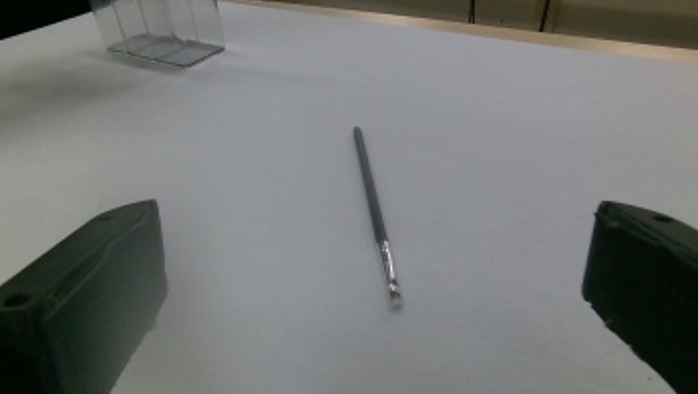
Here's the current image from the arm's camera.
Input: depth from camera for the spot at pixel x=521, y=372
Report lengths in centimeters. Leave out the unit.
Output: 16.3
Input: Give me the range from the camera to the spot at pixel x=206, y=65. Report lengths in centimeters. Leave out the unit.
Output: 41.2
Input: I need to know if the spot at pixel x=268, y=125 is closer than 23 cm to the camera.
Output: No
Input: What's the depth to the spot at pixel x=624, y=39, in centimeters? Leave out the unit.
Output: 132.2
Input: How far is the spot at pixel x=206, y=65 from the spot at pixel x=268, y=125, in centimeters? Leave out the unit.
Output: 14.7
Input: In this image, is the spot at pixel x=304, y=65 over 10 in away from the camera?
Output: Yes
